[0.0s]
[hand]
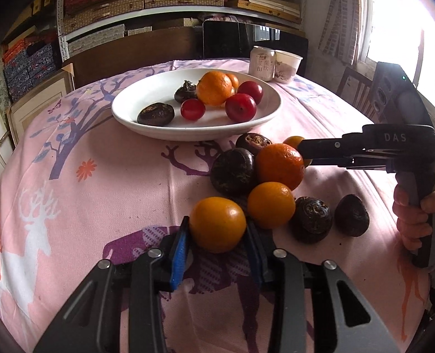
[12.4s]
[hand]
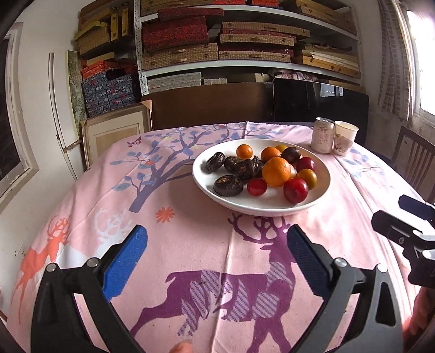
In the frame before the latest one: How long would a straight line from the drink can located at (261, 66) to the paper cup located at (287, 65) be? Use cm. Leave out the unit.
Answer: 6.8
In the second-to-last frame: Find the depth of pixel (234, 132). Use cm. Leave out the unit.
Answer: 16.4
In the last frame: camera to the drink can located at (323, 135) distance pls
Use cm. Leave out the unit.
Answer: 38.0
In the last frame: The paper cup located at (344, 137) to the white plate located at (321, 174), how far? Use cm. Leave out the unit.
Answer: 18.9
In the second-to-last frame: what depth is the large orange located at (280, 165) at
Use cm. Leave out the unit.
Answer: 12.9
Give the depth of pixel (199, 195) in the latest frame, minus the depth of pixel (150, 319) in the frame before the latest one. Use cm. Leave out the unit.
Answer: 25.1
